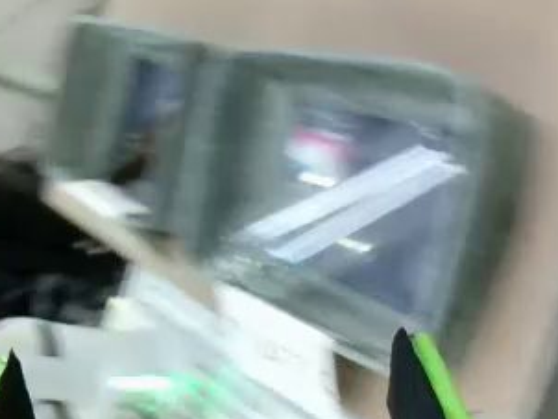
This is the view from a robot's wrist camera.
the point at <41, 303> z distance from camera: 232.6 centimetres
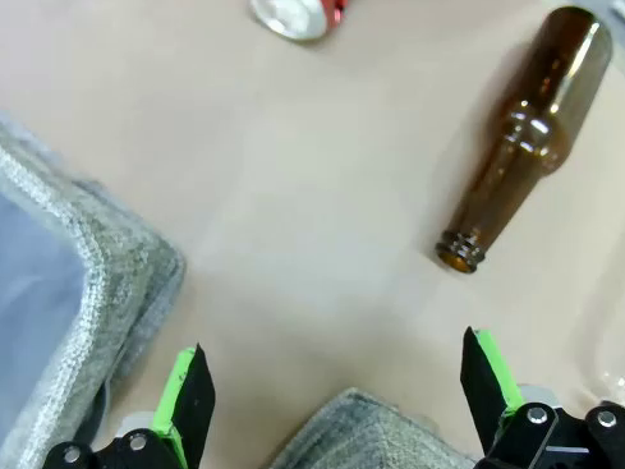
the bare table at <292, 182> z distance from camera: 25.8 centimetres
